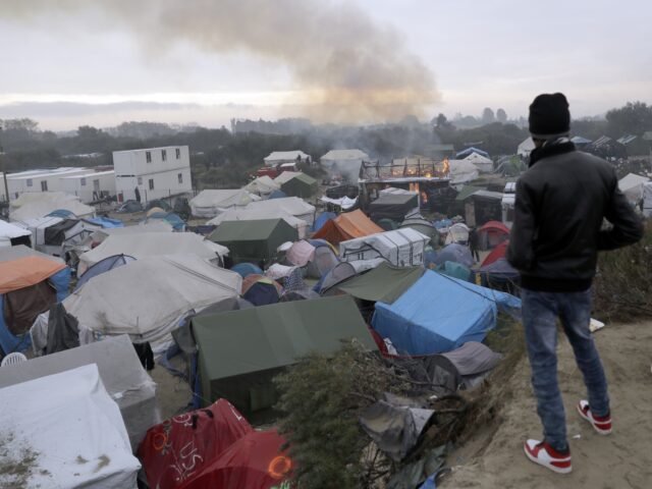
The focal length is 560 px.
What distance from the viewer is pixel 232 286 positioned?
44.7 ft

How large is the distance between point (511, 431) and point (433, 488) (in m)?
0.63

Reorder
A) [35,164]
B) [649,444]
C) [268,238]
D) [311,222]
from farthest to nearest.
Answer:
[35,164] > [311,222] > [268,238] > [649,444]

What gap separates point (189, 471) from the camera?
229 inches

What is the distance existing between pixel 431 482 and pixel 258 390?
547cm

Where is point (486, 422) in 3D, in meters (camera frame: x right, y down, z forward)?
(1.06, 1.17, 3.67)

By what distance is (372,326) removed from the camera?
11.1m

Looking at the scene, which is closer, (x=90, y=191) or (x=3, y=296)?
(x=3, y=296)

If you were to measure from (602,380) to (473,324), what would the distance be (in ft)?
22.8

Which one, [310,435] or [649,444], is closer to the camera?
[649,444]

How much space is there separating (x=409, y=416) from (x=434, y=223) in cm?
2273

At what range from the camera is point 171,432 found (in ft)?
20.8

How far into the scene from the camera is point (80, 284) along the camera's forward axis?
14281 millimetres

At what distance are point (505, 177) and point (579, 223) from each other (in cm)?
4500

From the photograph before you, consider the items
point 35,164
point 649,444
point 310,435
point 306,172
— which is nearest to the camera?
point 649,444

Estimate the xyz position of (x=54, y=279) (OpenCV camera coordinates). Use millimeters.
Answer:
(-7624, 987, 15586)

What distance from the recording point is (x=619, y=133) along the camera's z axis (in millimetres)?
74625

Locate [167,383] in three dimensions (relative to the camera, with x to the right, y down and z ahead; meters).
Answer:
(-2.99, 2.62, 10.47)

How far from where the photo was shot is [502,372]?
445 centimetres

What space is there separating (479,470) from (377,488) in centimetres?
105

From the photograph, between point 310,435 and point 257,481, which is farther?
point 257,481

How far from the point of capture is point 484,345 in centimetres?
868

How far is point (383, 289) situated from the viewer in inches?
458
